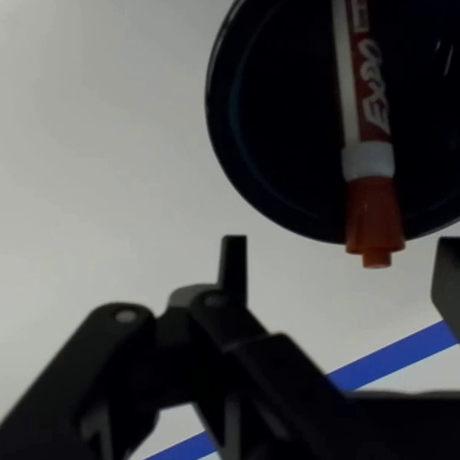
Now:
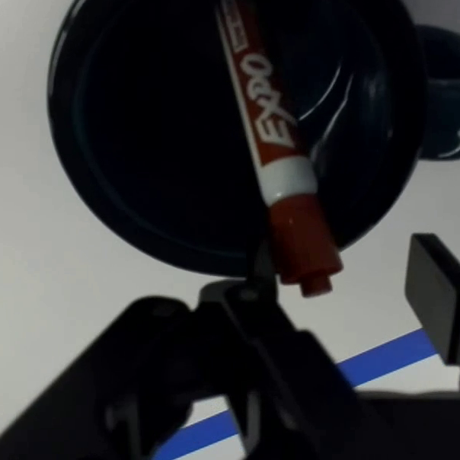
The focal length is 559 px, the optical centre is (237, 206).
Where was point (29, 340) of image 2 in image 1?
hidden
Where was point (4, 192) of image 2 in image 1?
[107, 182]
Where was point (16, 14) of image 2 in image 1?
[123, 12]
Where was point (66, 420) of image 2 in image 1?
on the gripper
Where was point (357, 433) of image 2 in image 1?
on the gripper
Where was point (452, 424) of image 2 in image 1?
on the gripper
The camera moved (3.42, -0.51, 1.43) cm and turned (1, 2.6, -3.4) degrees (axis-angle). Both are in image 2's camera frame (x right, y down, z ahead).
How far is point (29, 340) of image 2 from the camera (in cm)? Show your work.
Same point in image 1: hidden, so can't triangulate
Estimated depth: about 32.8 cm
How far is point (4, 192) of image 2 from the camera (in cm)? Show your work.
Same point in image 1: (107, 182)
Lens distortion: small
Without the rotation = (107, 182) rotated by (-1, -2.6, 3.4) degrees = (81, 183)
Shift in x = 81 - 4 = 77 px
Pixels from centre = 81 - 237 = -156 px
Depth = (focal length * move right - pixels from centre * move ahead) / shift = (559 * 3.42 - (-156) * 1.43) / 77 = (1911.78 - (-223.08)) / 77 = 2134.86 / 77 = 27.7 cm
